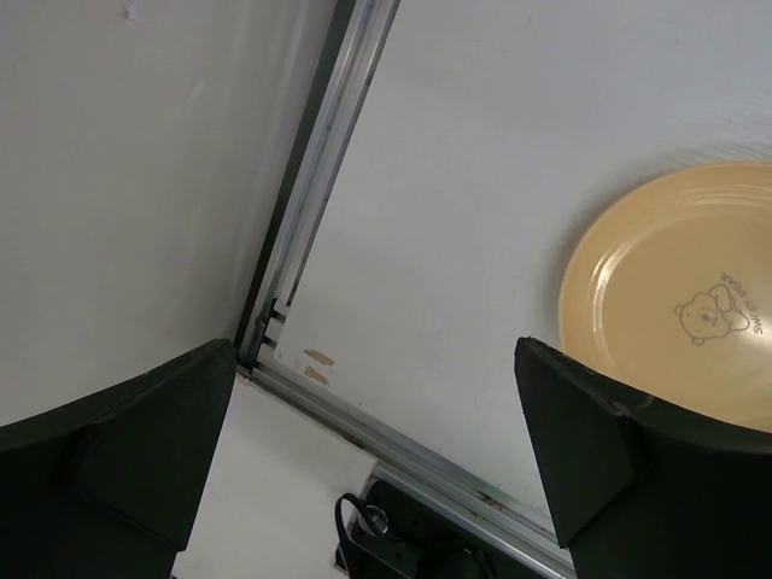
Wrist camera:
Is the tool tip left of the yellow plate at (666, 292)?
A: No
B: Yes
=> B
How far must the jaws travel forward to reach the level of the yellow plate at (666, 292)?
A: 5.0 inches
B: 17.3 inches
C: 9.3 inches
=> A
